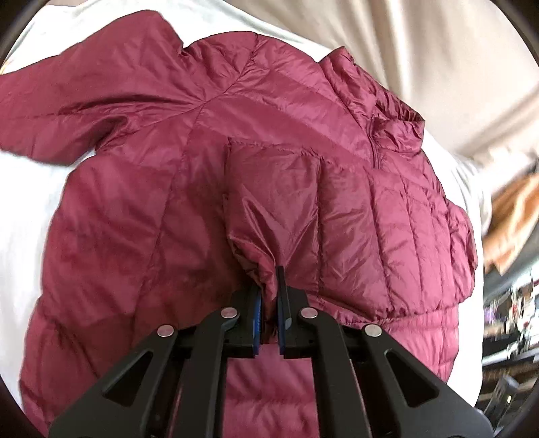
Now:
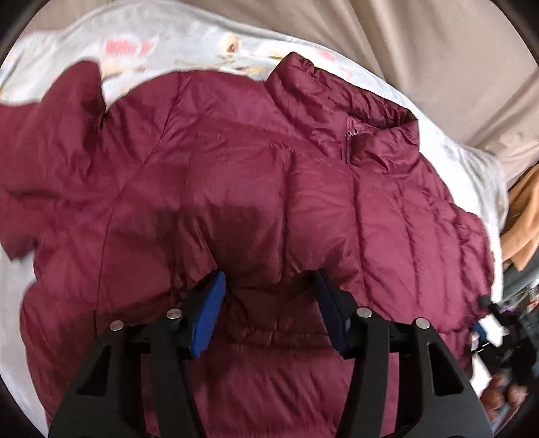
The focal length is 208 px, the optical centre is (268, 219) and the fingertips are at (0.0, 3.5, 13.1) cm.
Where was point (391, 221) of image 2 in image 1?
[400, 218]
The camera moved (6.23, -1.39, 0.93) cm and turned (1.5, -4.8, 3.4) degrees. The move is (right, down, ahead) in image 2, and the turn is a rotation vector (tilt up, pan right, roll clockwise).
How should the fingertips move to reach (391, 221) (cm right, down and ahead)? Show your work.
In image 1: (400, 218)
Lens distortion: too large to triangulate
Depth by eye ~ 16.1 cm
Right of the camera ~ 10.9 cm
Down from the camera ~ 0.1 cm
From the fingertips = (right, down, depth) - fingertips = (10.9, 0.1, 16.1) - (0.0, 3.5, 13.1) = (10.9, -3.4, 3.0) cm
Would closing now pinch that exact spot? no
